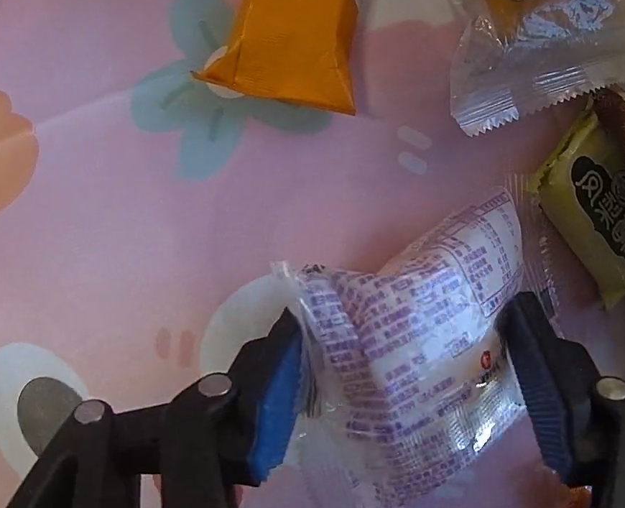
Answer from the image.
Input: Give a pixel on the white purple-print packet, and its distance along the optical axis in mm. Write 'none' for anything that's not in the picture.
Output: 418,335, 101 millimeters
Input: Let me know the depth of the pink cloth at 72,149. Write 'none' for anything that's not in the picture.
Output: About 145 millimeters.
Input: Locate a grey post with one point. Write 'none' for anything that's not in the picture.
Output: none
